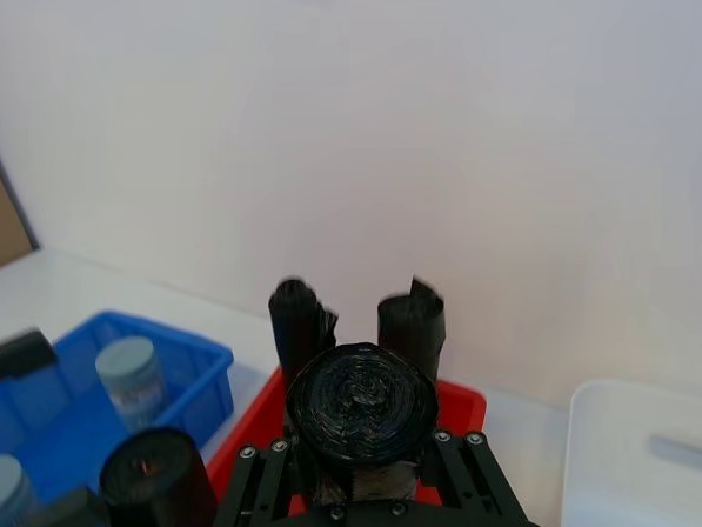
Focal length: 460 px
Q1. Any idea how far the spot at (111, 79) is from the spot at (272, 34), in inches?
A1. Best guess: 8.9 inches.

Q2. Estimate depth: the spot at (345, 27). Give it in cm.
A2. 36.0 centimetres, roughly.

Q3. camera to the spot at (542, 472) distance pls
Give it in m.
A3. It's roughly 0.393 metres from the lens.

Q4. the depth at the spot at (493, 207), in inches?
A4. I'd say 14.9 inches.

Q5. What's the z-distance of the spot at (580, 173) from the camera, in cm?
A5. The camera is 33.5 centimetres from the spot at (580, 173).

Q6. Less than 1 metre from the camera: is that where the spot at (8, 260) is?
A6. Yep

